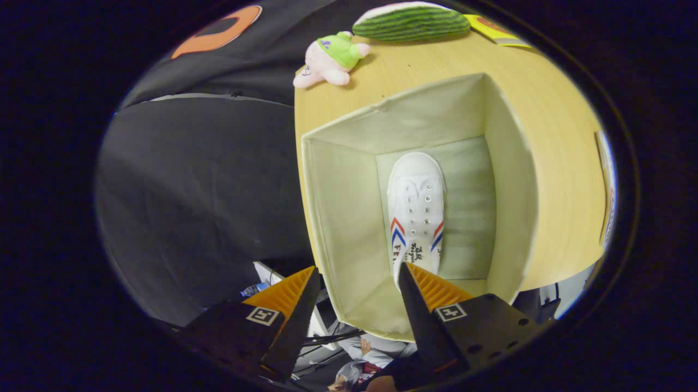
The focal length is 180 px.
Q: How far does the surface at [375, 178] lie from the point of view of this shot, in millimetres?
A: Around 287 mm.
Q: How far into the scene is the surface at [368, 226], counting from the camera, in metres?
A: I'd estimate 0.259 m.
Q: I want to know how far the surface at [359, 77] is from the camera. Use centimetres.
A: Roughly 32.8 cm from the viewpoint.
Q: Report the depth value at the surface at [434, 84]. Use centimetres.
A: That's 8.9 cm.
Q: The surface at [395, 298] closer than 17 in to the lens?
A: Yes
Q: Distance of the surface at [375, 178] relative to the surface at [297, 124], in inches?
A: roughly 14.3 in
